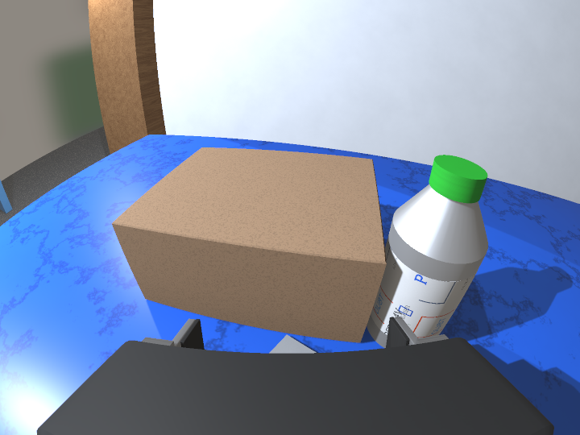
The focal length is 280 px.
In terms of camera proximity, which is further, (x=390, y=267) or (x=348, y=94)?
(x=348, y=94)

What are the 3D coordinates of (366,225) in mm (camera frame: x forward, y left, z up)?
(164, -46, -5)

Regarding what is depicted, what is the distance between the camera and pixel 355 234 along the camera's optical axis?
0.16 metres

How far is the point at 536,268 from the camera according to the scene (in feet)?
0.75

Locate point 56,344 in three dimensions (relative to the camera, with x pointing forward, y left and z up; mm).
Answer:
(158, 191, -104)

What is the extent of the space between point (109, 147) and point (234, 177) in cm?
135.0

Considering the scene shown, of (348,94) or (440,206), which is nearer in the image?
(440,206)

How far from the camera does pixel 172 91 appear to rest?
24.17 inches

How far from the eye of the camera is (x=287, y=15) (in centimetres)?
44.7

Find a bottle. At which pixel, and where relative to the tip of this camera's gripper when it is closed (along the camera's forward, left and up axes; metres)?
[432, 250], offset (-0.009, -0.067, 0.047)

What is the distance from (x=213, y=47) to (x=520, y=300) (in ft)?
2.23

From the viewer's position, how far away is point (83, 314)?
18.8 cm

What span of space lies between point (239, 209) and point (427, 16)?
0.48 metres

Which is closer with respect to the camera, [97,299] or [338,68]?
[97,299]

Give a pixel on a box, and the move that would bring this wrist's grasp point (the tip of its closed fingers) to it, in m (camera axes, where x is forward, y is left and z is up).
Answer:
(262, 240), offset (0.018, 0.018, 0.051)

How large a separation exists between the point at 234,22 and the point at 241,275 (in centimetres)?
55.0

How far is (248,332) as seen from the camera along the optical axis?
19.0 centimetres

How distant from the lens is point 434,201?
128 millimetres

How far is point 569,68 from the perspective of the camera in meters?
0.29
